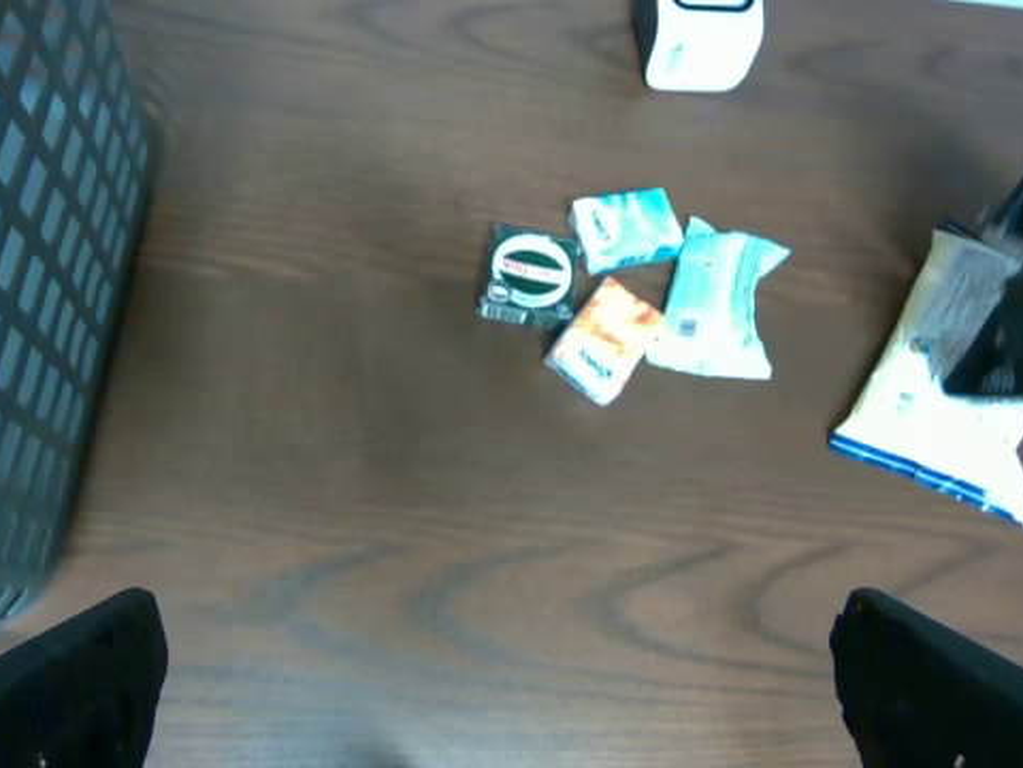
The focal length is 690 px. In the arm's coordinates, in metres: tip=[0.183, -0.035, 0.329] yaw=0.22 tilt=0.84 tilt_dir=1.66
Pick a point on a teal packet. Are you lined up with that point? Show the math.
Teal packet: at (627, 227)
Where the gripper would land, going straight down: (405, 648)
Error right in the image ~ 0.141 m
Error up in the image ~ 0.283 m
Image right, in the arm's axes = (cos(yaw), sin(yaw)) = (cos(0.22), sin(0.22)) = (0.976, 0.218)
Image up, in the arm's axes = (-sin(yaw), cos(yaw)) = (-0.218, 0.976)
Move = error right * image right + error up * image up = 0.141 * (0.976, 0.218) + 0.283 * (-0.218, 0.976) = (0.076, 0.307) m
New position = tip + move = (0.183, -0.035) + (0.076, 0.307) = (0.259, 0.272) m
Distance to move = sqrt(0.076**2 + 0.307**2) = 0.316 m
Lined up (within 0.02 m)? 0.316 >= 0.02, so no
